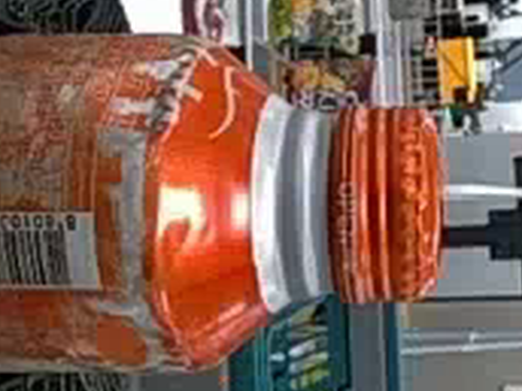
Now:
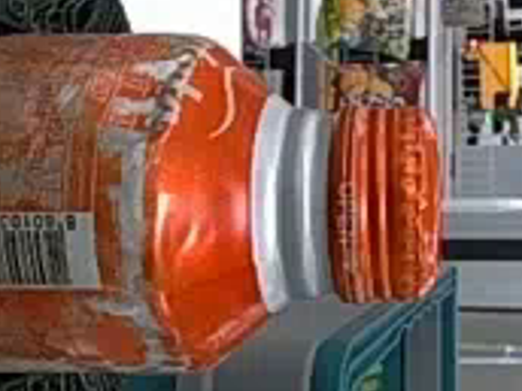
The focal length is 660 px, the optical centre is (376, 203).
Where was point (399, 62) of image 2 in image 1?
[349, 57]
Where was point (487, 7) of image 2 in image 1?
[431, 0]
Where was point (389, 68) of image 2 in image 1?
[341, 63]
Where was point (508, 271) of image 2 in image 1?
[466, 257]
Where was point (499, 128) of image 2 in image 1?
[460, 123]
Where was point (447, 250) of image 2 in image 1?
hidden
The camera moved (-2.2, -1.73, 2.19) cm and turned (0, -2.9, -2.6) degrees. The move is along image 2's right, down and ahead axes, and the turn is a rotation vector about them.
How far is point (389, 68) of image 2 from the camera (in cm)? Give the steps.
In image 1: (341, 63)
Lens distortion: small
Corrected for the turn = (341, 63) rotated by (0, 2.9, 2.6) degrees = (381, 62)
Disparity in x = 381 - 389 = -8 px, too small to triangulate
Depth ~ 150.5 cm
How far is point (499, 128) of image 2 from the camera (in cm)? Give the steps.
In image 1: (460, 123)
Lens distortion: small
Corrected for the turn = (460, 123) rotated by (0, 2.9, 2.6) degrees = (498, 127)
Disparity in x = 498 - 499 = -1 px, too small to triangulate
Depth ~ 769.3 cm
